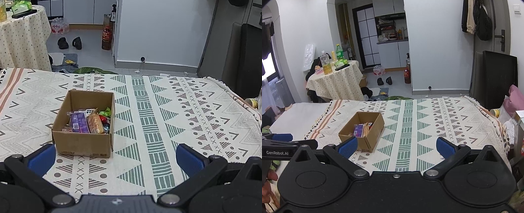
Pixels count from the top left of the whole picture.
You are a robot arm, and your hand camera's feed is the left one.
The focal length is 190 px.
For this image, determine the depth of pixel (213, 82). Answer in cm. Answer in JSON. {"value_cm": 89.3}
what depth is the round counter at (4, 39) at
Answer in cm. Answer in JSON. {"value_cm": 72.0}
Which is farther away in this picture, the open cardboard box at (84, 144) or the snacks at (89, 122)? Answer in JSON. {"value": "snacks"}
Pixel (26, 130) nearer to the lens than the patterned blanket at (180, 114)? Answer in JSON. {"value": true}
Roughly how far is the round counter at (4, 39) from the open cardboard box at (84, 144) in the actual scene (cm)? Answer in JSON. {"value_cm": 71.7}
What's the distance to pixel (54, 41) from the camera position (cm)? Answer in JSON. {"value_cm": 217.5}
